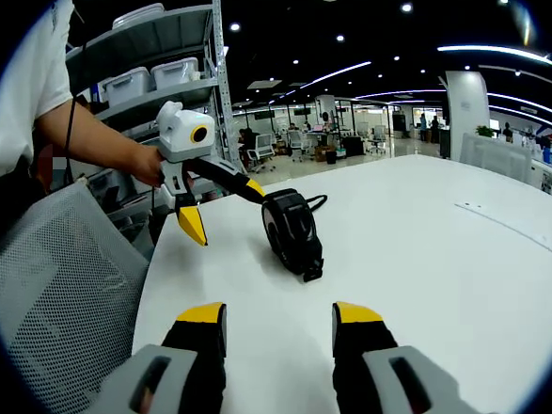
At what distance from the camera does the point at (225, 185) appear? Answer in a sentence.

The point at (225, 185) sits 11.5 in from the camera.

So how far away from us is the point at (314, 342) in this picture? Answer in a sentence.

The point at (314, 342) is at a depth of 5.3 in.

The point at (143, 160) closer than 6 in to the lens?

Nope

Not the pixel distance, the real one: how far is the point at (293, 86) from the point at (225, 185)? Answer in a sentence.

Going straight from the point at (293, 86) to the point at (225, 185) covers 233.1 in.

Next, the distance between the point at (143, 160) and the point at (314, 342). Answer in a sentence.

The point at (143, 160) and the point at (314, 342) are 12.6 in apart.

